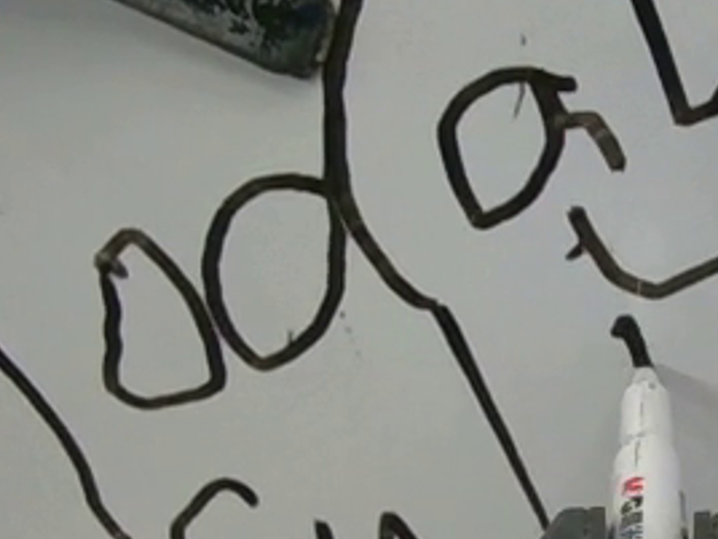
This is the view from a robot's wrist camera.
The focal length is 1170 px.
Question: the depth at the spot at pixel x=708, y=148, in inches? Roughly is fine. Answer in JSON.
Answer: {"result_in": 7}

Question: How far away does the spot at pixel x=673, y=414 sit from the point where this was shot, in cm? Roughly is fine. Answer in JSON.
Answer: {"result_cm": 18}

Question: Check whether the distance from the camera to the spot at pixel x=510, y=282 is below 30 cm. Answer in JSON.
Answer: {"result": true}

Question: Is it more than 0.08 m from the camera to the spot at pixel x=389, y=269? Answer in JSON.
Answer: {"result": true}

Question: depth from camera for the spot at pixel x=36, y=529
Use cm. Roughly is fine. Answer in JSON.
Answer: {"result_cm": 22}

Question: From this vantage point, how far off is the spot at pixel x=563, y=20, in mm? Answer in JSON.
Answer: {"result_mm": 166}

